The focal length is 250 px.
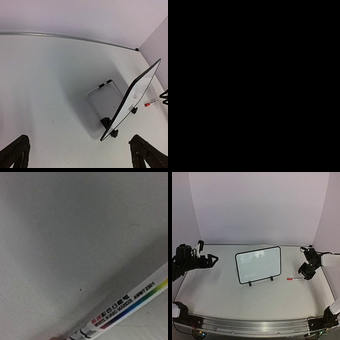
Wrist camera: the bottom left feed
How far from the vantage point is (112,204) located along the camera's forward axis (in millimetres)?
130

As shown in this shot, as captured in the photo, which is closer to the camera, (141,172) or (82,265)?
(141,172)

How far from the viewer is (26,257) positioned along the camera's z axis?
6.39 inches

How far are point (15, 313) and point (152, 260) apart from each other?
10.8 cm

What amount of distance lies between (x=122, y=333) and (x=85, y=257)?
5.1 centimetres

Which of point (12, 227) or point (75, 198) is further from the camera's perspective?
point (12, 227)

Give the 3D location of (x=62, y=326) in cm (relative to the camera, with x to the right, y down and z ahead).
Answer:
(-1.4, 4.7, 16.5)

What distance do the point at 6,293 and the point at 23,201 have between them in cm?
6.8

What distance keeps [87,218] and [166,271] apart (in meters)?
0.05

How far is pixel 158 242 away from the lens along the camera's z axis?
12.5 cm

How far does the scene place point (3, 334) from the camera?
19.2cm

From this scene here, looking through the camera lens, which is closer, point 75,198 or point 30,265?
point 75,198

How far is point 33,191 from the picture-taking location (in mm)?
148

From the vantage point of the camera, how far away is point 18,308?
0.582 feet

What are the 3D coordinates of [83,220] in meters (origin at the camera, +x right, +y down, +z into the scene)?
(0.000, -0.019, 0.139)

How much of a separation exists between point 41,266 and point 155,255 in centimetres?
7.1

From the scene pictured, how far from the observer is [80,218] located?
14.0 cm

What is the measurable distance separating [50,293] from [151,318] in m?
0.07

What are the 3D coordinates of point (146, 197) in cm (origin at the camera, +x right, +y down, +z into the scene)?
(3.1, -2.9, 12.2)

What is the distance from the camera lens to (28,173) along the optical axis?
0.480 feet

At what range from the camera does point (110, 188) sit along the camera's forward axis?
0.13 m

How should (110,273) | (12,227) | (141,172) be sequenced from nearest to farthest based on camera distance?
(141,172), (110,273), (12,227)

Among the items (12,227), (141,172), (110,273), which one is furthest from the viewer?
(12,227)
